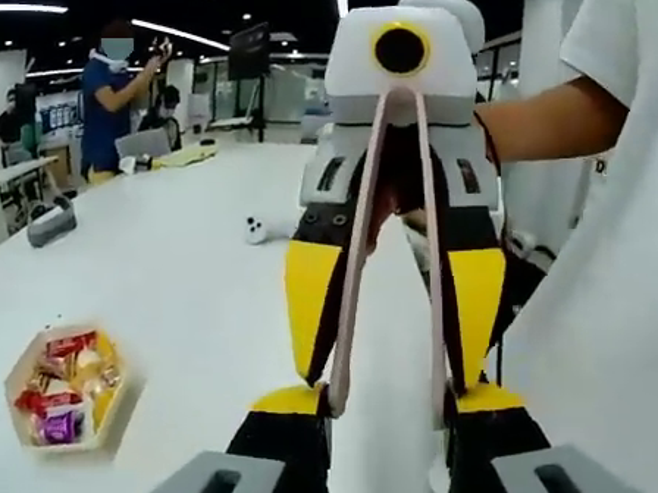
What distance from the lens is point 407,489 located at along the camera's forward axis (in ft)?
0.669

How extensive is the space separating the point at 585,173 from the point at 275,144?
2.113 m

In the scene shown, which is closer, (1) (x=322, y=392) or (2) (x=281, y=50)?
(1) (x=322, y=392)

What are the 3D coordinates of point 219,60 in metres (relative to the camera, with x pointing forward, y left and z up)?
(4.837, 2.194, 3.393)

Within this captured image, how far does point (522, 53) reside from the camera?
7.018 ft

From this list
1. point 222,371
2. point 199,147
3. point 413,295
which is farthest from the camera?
point 199,147

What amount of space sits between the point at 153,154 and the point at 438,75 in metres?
1.726

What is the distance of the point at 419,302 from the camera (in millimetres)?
456

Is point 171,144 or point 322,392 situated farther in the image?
point 171,144

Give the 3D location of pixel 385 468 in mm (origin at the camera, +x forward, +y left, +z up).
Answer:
(225, -42, -201)

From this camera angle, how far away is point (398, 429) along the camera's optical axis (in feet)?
0.869

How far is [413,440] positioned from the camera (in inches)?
9.90

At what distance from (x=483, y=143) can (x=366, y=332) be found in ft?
1.026

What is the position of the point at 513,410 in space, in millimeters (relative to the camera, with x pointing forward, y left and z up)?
(69, -51, -49)

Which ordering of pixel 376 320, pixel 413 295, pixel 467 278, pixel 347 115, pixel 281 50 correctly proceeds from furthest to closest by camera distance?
pixel 281 50 > pixel 413 295 > pixel 376 320 > pixel 347 115 > pixel 467 278

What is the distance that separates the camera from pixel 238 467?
0.055 m

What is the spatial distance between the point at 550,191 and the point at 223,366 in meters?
2.549

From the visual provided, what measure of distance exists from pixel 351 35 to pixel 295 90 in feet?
20.670

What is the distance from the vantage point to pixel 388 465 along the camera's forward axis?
229mm

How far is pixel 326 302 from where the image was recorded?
9.9 centimetres

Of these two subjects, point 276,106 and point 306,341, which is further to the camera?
point 276,106

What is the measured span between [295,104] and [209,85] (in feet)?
5.864

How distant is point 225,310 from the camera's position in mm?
426
